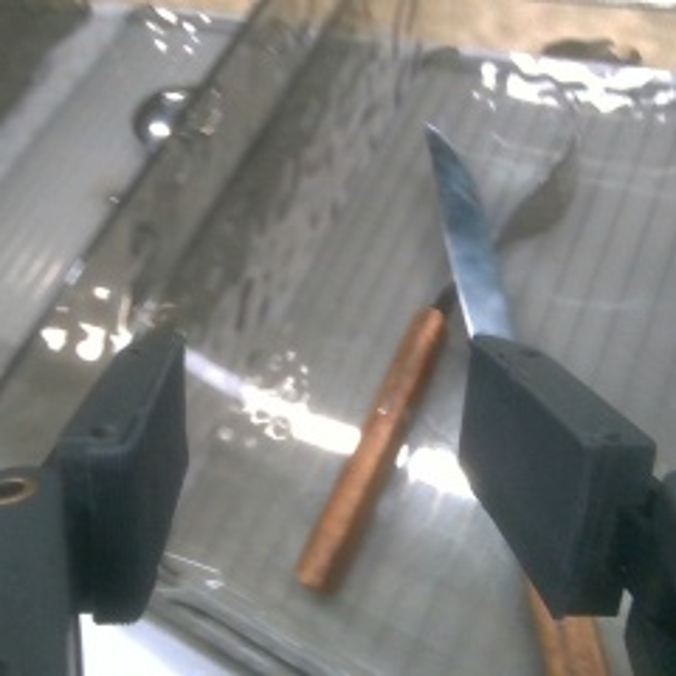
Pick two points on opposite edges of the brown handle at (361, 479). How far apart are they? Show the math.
Physical span ≈ 10.1 cm
Endpoints: (312, 586), (440, 313)
Span in pixels = sqrt((440 - 312)^2 + (586 - 313)^2) = 302 px
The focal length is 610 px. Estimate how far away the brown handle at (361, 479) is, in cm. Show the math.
Distance from the camera = focal length * physical span / span in pixels = 610 * 10.1 / 302 = 20.4 cm
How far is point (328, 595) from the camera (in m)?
0.191
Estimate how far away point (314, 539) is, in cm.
19.0
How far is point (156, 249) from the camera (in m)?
0.204
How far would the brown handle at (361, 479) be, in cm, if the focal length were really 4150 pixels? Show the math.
Distance from the camera = focal length * physical span / span in pixels = 4150 * 10.1 / 302 = 138.8 cm
